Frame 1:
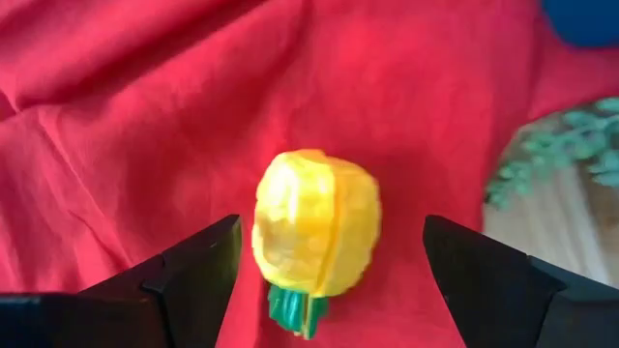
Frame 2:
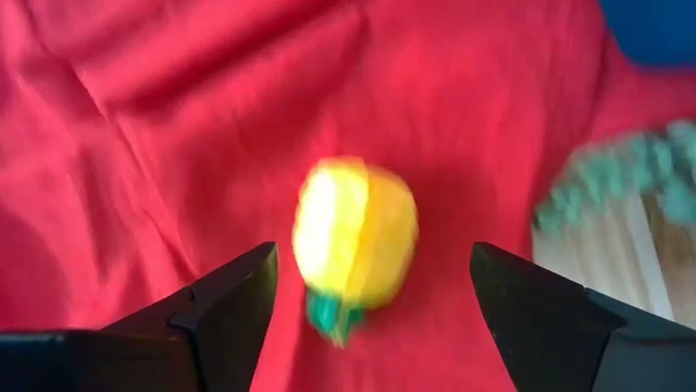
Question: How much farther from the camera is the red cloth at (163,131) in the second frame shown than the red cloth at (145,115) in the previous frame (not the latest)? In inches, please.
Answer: 1.1 inches

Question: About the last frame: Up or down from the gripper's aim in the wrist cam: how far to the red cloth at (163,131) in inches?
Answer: up by 1.2 inches

